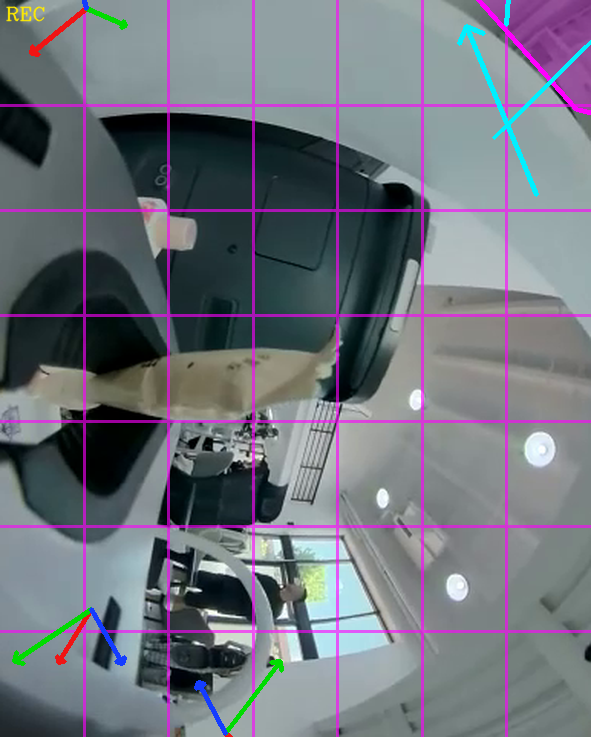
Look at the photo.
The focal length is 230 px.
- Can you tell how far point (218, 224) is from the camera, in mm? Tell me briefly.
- It's roughly 351 mm from the lens.
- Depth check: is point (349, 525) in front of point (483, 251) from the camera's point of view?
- No
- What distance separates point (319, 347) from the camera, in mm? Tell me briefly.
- Depth: 448 mm.
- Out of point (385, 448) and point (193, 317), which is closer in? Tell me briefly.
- Should be point (193, 317).
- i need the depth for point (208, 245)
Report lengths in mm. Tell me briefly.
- I'd estimate 356 mm.
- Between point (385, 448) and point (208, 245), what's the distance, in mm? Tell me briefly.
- 6879 mm or so.
